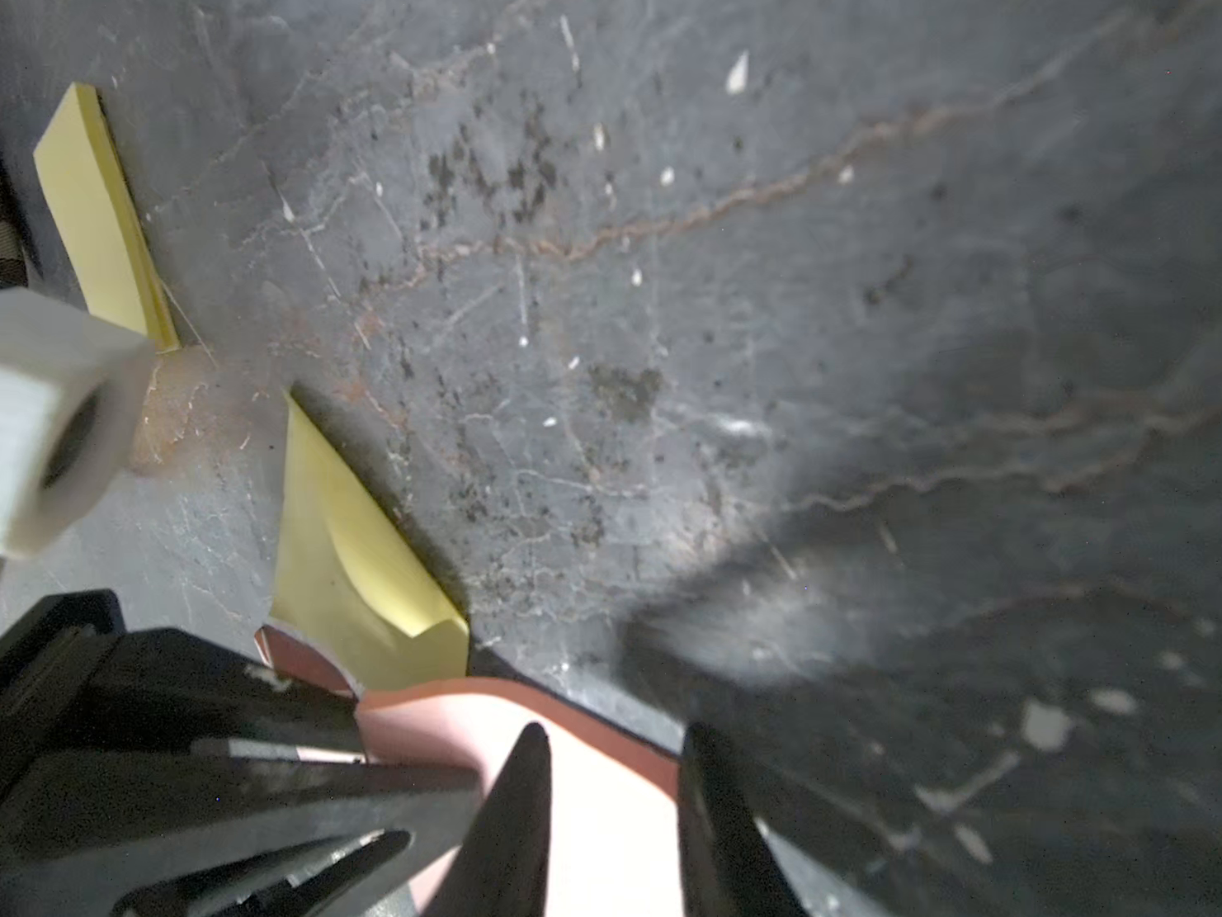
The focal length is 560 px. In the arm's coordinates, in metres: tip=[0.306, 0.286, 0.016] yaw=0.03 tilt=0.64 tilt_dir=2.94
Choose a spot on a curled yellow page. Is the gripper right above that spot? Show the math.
Curled yellow page: pixel (364, 570)
Spot straight below the gripper: (652, 716)
Error right in the picture: about -0.085 m
Error up in the picture: about 0.000 m
Picture right, in the arm's axes = (cos(yaw), sin(yaw)) = (cos(0.03), sin(0.03)) = (1.000, 0.030)
Picture up, in the arm's axes = (-sin(yaw), cos(yaw)) = (-0.030, 1.000)
Move = error right * picture right + error up * picture up = -0.085 * (1.000, 0.030) + 0.000 * (-0.030, 1.000) = (-0.085, -0.003) m
New position = tip + move = (0.306, 0.286) + (-0.085, -0.003) = (0.221, 0.283) m
Length of the move = sqrt((-0.085)^2 + (-0.003)^2) = 0.085 m
Lined up (within 0.02 m)? 0.085 >= 0.02, so no
